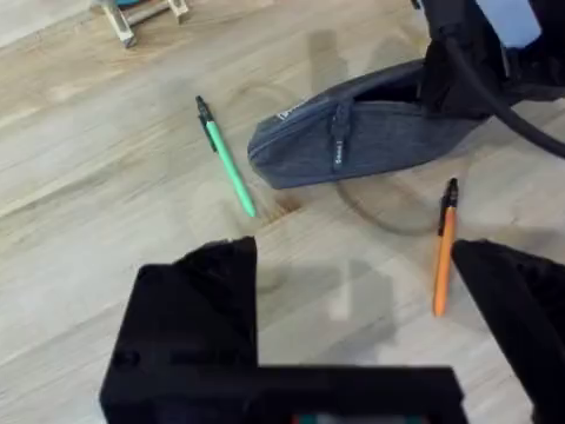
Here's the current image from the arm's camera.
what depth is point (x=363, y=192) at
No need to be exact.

Around 47 centimetres.

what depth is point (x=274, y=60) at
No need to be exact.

Around 49 centimetres.

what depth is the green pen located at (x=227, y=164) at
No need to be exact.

Around 45 centimetres.

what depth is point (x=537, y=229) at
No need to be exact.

Around 47 centimetres.

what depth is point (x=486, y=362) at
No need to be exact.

Around 44 centimetres.

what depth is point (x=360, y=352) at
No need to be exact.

Around 43 centimetres.

